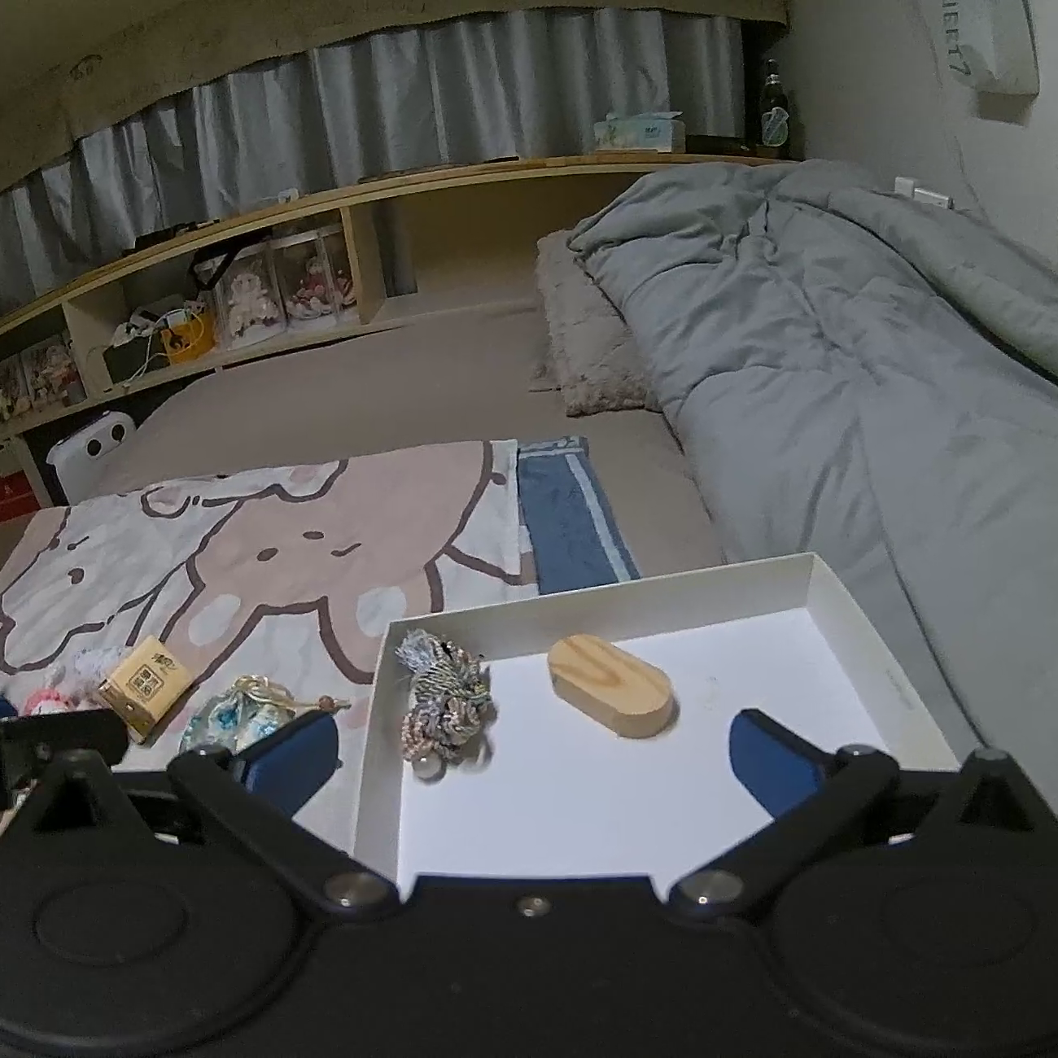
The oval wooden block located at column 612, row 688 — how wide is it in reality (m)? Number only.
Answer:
0.049
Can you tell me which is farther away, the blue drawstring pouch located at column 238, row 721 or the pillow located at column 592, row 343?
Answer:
pillow
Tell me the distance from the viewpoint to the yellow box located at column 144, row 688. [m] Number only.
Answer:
0.390
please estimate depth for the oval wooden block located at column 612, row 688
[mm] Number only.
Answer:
369
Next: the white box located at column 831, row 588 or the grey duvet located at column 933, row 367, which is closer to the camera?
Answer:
white box
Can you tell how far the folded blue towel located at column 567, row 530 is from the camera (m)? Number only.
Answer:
0.547
